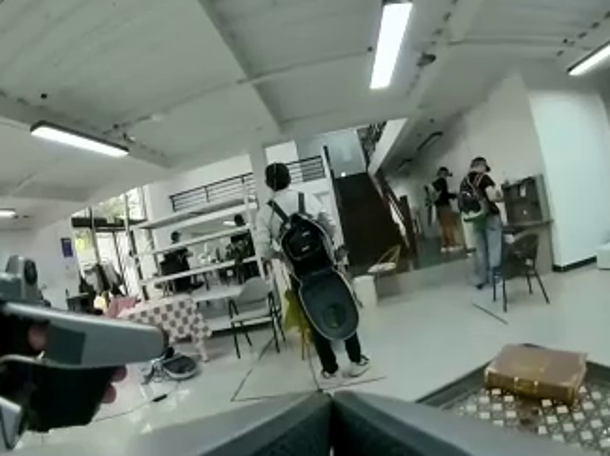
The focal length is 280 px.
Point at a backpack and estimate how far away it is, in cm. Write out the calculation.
Position in the image: (303, 237)
Edges: (277, 240), (322, 225)
Apparent span = √((322 - 277)² + (240 - 225)²) = 47 px
Physical span ≈ 29.2 cm
Distance from the camera = focal length · physical span / apparent span = 280 · 29.2 / 47 = 174.0 cm
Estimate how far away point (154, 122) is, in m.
2.88
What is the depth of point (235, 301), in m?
3.15
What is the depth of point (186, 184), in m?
6.32
